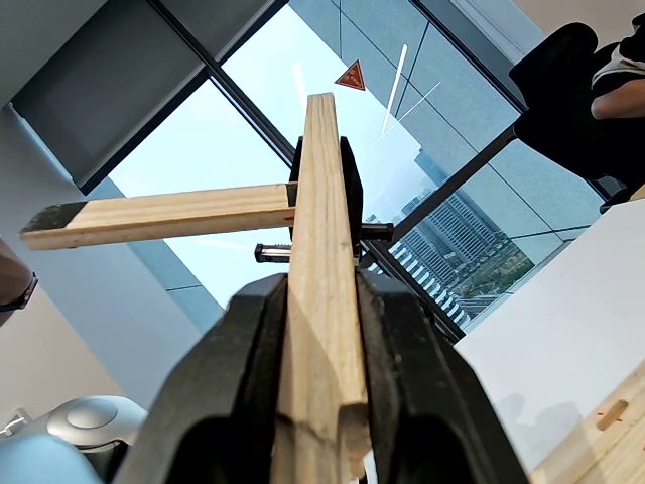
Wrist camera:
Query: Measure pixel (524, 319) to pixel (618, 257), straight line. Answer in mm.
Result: Roughly 153 mm.
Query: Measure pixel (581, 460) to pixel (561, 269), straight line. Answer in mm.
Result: Roughly 374 mm.
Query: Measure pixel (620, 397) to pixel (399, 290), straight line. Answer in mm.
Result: Roughly 318 mm.
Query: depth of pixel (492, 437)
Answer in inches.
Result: Roughly 1.9 in.
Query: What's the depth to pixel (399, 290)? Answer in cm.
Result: Roughly 7.6 cm.
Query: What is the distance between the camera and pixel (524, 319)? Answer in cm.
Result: Roughly 49.4 cm.
